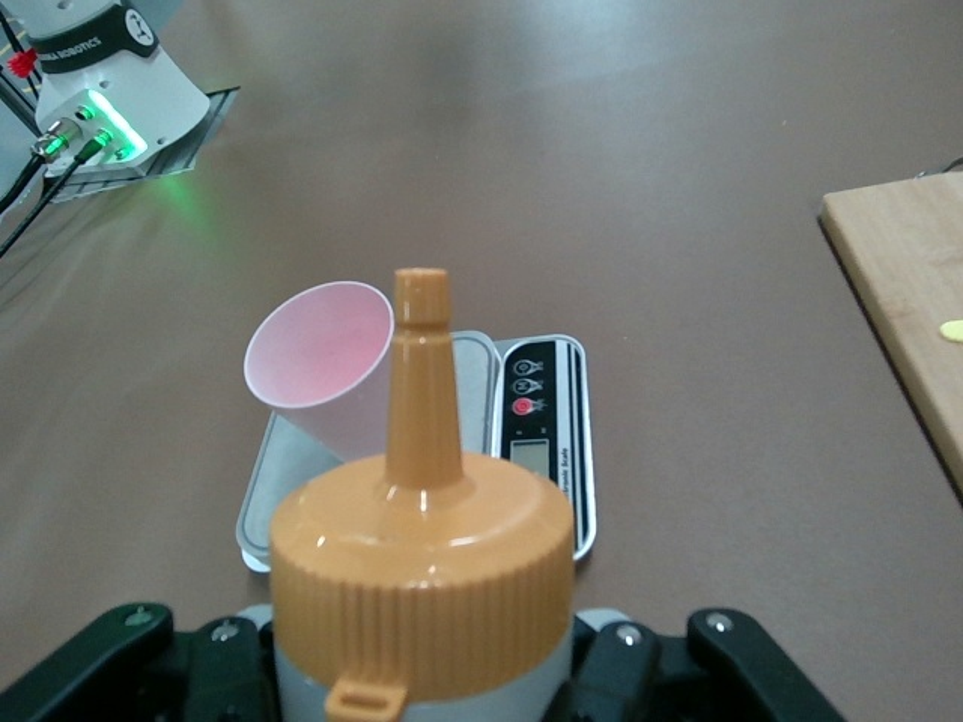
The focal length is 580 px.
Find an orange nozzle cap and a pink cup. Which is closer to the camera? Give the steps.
Orange nozzle cap: at (422, 558), depth ≈ 8.2 cm
Pink cup: at (319, 363), depth ≈ 31.8 cm
Compare the depths: 8.2 < 31.8
Answer: orange nozzle cap
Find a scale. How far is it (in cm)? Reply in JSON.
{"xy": [543, 436], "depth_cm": 33.3}
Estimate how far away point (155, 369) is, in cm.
48.2
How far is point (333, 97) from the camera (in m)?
0.70
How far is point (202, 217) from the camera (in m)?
0.61
